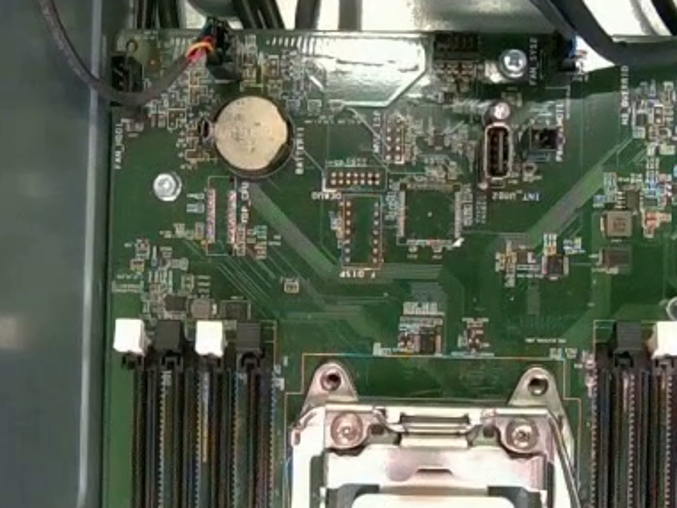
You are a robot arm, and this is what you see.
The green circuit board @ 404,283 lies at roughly 7.5 inches from the camera.
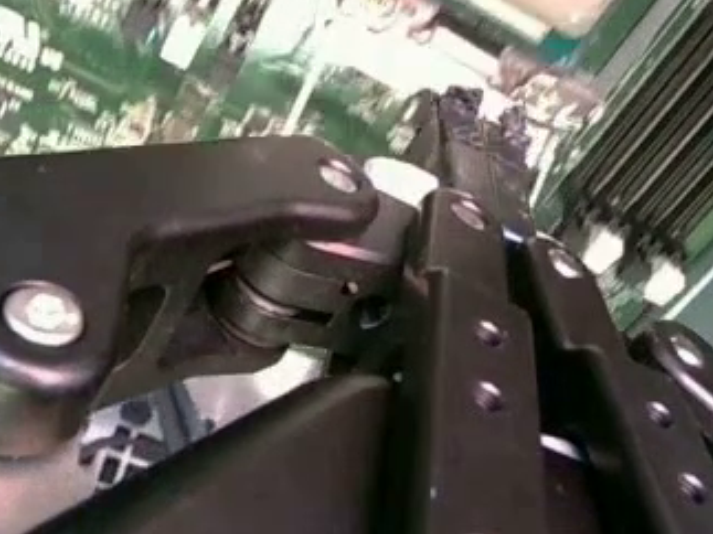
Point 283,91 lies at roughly 8.5 inches from the camera.
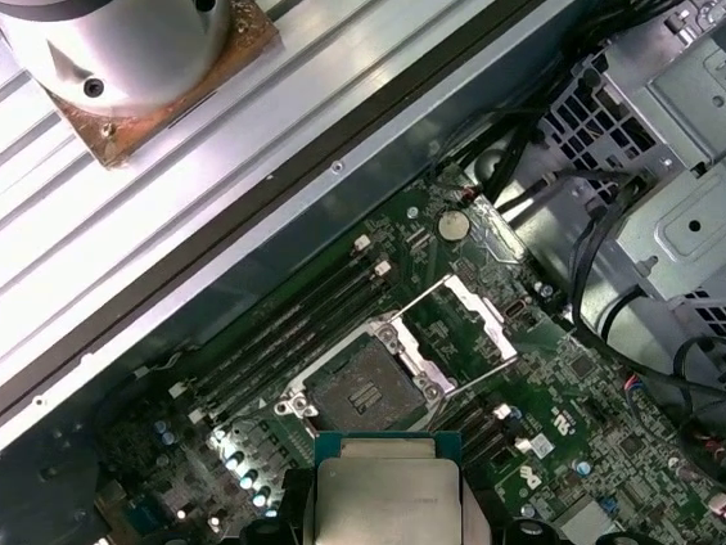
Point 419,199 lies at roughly 13.4 inches from the camera.
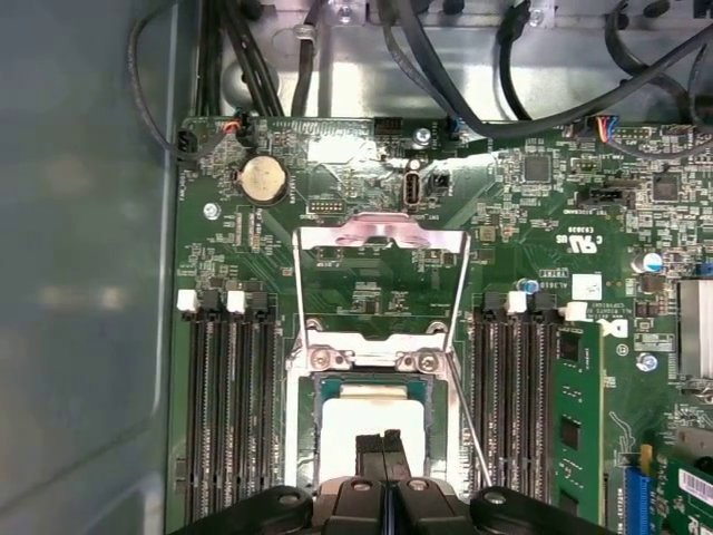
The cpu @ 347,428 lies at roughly 7.3 inches from the camera.
